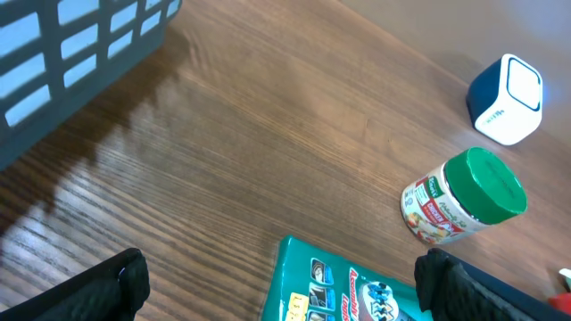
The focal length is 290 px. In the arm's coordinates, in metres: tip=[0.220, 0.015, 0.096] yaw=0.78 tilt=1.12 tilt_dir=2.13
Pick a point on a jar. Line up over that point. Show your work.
Jar: at (467, 196)
Spot straight below the gripper: (210, 311)
Gap right in the picture ≈ 0.183 m
Gap up in the picture ≈ 0.087 m
Picture right, in the arm's axes = (cos(yaw), sin(yaw)) = (cos(0.78), sin(0.78)) = (0.711, 0.703)
Picture up, in the arm's axes = (-sin(yaw), cos(yaw)) = (-0.703, 0.711)
Move = gap right * picture right + gap up * picture up = 0.183 * (0.711, 0.703) + 0.087 * (-0.703, 0.711) = (0.069, 0.191) m
Target = tip + move = (0.220, 0.015) + (0.069, 0.191) = (0.289, 0.206) m
Distance to move = sqrt(0.069^2 + 0.191^2) = 0.203 m
Lined up to begin with (within 0.02 m)? 0.203 >= 0.02, so no
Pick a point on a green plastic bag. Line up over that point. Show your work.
Green plastic bag: at (326, 289)
Spot straight below the gripper: (210, 311)
Gap right in the picture ≈ 0.073 m
Gap up in the picture ≈ 0.015 m
Picture right, in the arm's axes = (cos(yaw), sin(yaw)) = (cos(0.78), sin(0.78)) = (0.711, 0.703)
Picture up, in the arm's axes = (-sin(yaw), cos(yaw)) = (-0.703, 0.711)
Move = gap right * picture right + gap up * picture up = 0.073 * (0.711, 0.703) + 0.015 * (-0.703, 0.711) = (0.041, 0.062) m
Target = tip + move = (0.220, 0.015) + (0.041, 0.062) = (0.261, 0.077) m
Distance to move = sqrt(0.041^2 + 0.062^2) = 0.074 m
Lined up to begin with (within 0.02 m)? 0.074 >= 0.02, so no
